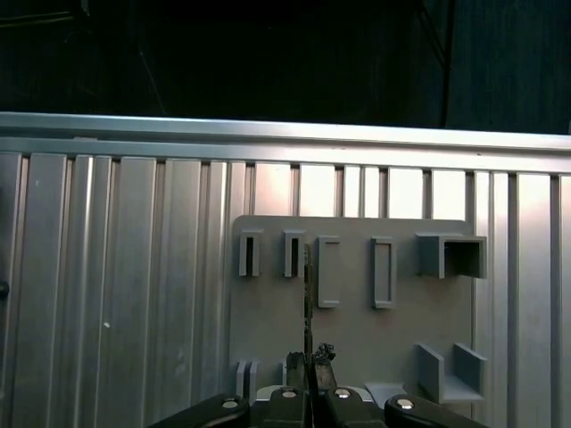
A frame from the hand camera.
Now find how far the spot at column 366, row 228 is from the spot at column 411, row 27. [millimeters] ~1109 millimeters
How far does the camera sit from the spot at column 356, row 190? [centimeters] Estimated at 31.5 centimeters.
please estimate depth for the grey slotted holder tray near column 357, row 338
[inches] I'd estimate 11.8 inches.
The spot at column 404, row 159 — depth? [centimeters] It's about 31.8 centimeters away.
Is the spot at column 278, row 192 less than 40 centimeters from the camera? yes
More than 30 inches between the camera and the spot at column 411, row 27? yes
